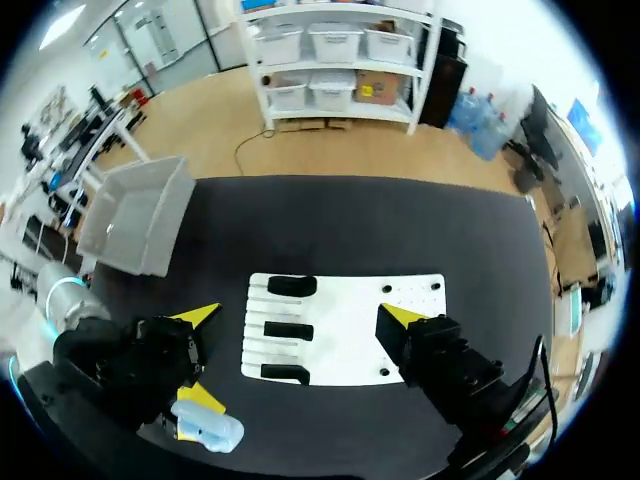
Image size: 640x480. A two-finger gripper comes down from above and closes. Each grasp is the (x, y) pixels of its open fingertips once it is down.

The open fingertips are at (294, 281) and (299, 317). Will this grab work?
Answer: No

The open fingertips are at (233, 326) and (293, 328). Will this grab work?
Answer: No

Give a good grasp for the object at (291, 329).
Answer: [[289, 344], [292, 315]]

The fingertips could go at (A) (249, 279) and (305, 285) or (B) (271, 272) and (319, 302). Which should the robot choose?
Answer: B

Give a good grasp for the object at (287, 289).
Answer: [[293, 305], [294, 271]]

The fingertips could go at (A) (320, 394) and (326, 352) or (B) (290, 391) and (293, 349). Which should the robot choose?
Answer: B

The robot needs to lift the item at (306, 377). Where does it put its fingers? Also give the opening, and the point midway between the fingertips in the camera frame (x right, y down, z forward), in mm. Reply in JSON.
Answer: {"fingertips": [[286, 383], [288, 357]], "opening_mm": 40, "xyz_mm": [-26, 182, 237]}

